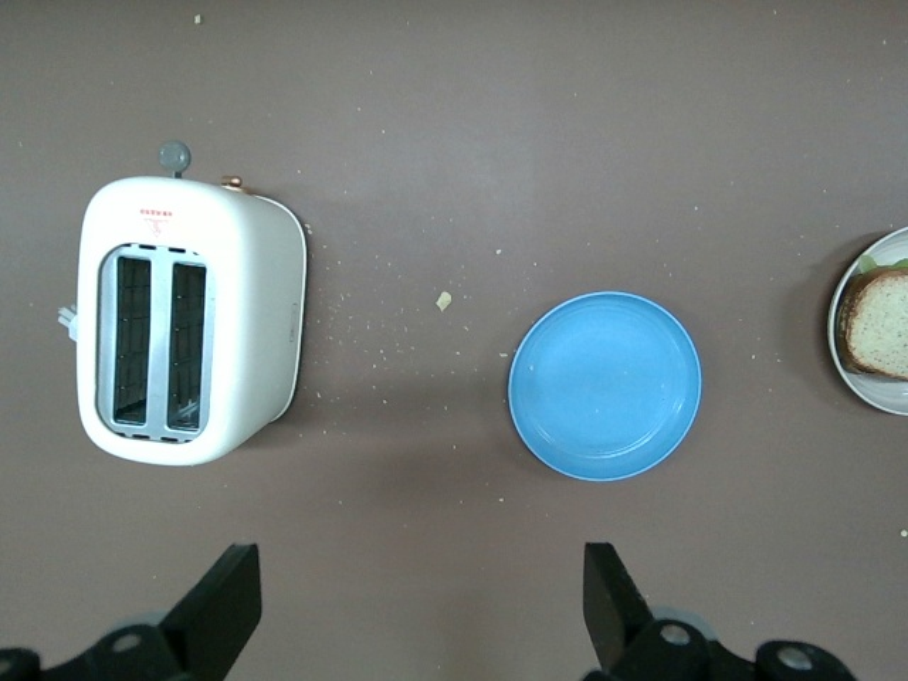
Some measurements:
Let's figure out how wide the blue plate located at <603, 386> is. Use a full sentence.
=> From the image, the width of the blue plate located at <603, 386> is estimated at 7.7 inches.
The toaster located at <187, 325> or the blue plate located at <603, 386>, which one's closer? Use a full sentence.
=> Of the two, the blue plate located at <603, 386> and the toaster located at <187, 325>, the one nearest the camera is the toaster.
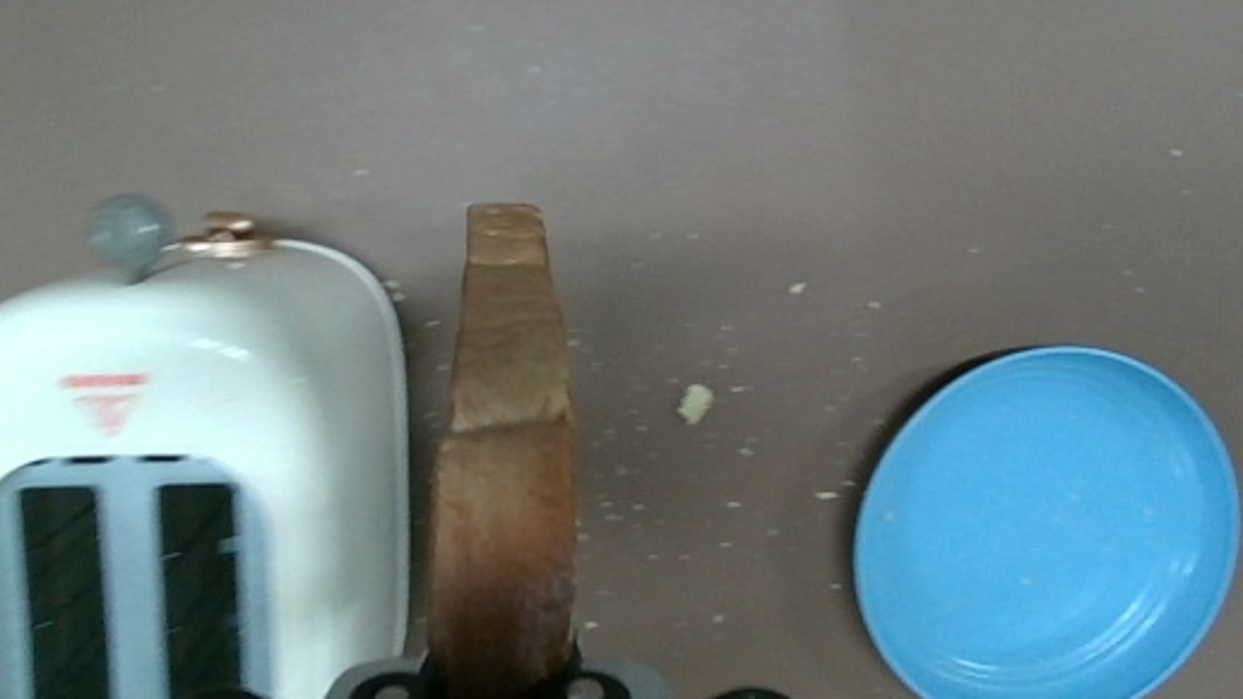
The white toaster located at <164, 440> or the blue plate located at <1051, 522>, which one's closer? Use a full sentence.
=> Of the two, the blue plate located at <1051, 522> and the white toaster located at <164, 440>, the one nearest the camera is the white toaster.
